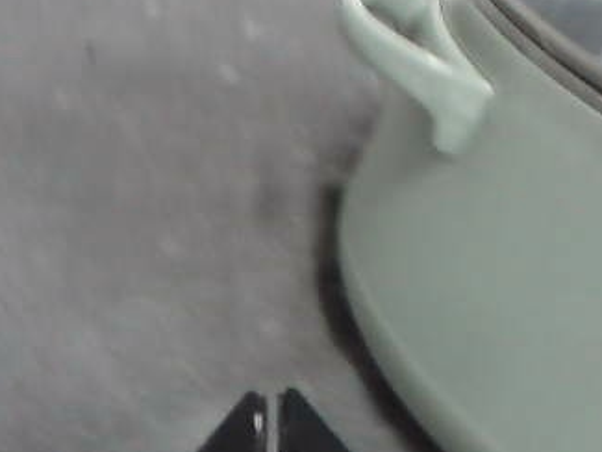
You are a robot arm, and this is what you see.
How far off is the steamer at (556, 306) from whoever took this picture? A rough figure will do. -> Roughly 22 cm.
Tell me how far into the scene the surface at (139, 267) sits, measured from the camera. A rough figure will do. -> The depth is 32 cm.
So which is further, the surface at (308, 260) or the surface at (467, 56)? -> The surface at (308, 260), by depth.
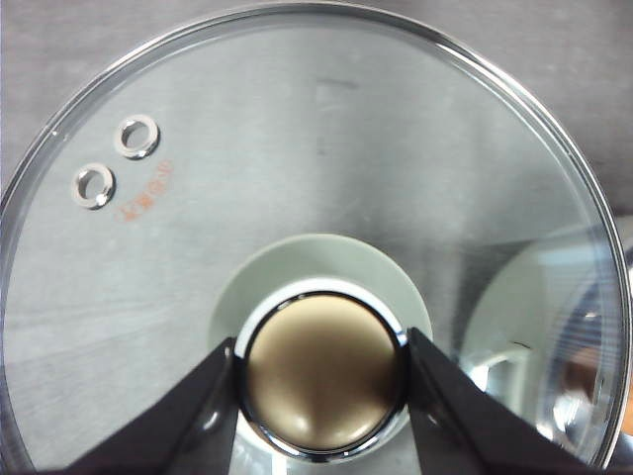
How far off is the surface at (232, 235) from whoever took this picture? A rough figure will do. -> Roughly 38 cm.
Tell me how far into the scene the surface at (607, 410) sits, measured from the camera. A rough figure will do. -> The depth is 16 cm.
